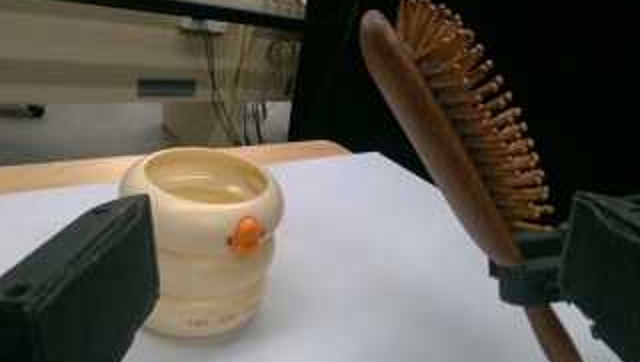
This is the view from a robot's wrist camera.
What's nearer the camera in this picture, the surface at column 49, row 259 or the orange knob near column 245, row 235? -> surface at column 49, row 259
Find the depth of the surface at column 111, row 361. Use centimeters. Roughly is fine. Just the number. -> 7
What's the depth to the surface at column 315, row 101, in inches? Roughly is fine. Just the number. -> 61
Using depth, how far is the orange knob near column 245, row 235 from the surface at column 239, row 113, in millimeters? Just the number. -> 1562
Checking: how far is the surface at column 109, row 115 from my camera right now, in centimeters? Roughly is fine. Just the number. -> 209
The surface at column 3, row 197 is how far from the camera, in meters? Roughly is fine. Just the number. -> 0.36
